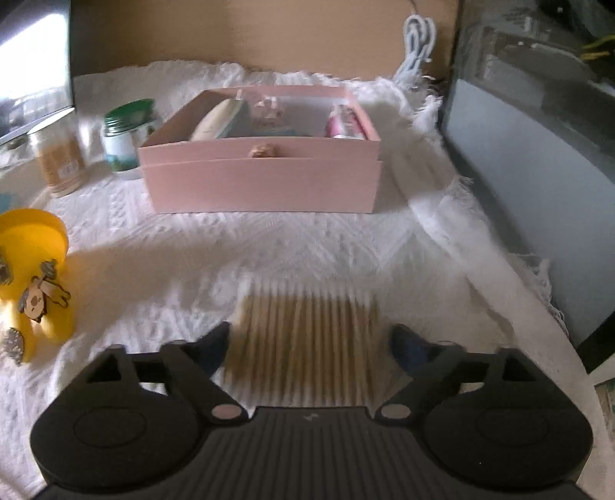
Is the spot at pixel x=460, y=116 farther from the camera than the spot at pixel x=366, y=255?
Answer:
Yes.
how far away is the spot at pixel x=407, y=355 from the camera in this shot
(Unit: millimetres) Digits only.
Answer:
98
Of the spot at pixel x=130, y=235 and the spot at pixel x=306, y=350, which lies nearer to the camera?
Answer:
spot at pixel x=306, y=350
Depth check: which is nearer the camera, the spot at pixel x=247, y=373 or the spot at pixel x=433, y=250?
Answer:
spot at pixel x=247, y=373
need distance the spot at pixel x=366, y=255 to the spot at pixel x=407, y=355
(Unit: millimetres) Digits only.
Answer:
117
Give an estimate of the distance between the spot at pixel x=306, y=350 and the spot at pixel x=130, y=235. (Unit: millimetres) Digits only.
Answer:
197
